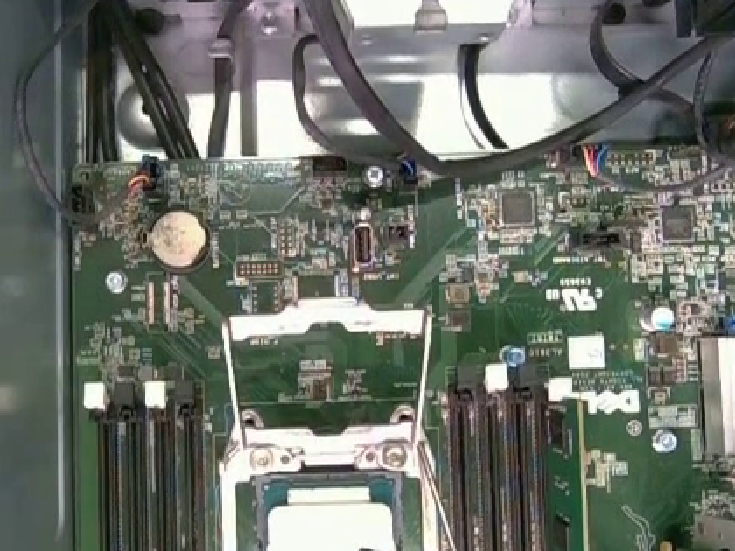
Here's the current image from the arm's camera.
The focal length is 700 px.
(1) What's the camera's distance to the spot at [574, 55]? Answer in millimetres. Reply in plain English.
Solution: About 286 millimeters.
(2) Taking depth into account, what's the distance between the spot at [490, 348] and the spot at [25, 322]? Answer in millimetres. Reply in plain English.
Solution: Somewhere around 160 millimeters.
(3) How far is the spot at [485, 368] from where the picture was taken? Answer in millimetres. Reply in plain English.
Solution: Around 239 millimeters.
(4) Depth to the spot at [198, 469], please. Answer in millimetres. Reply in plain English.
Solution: Estimated at 240 millimeters.
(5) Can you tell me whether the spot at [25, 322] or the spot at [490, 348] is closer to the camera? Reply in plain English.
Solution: The nearer one is the spot at [25, 322].
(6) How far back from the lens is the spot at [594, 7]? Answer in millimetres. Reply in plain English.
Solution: Roughly 291 millimeters.
